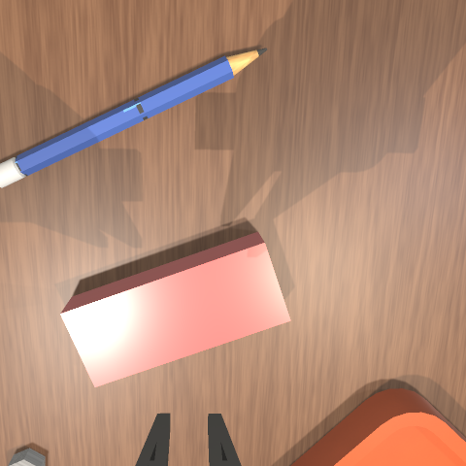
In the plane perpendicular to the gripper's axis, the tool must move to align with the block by 6 mm to the left and 2 mm up.
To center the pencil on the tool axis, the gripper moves 28 mm to the left and 83 mm up.
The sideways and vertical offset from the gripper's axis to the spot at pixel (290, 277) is 48 mm to the right and 8 mm up.
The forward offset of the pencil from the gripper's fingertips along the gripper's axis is 83 mm.
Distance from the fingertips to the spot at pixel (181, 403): 104 mm.
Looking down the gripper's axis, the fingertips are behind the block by 68 mm.
